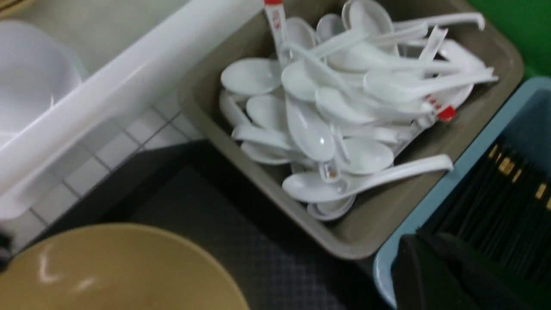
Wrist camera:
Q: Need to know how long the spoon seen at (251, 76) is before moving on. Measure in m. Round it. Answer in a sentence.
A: A ruler laid along the spoon seen at (251, 76) would read about 0.06 metres.
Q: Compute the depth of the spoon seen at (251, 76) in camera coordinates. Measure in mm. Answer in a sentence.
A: From where the picture was taken, the spoon seen at (251, 76) is about 369 millimetres away.
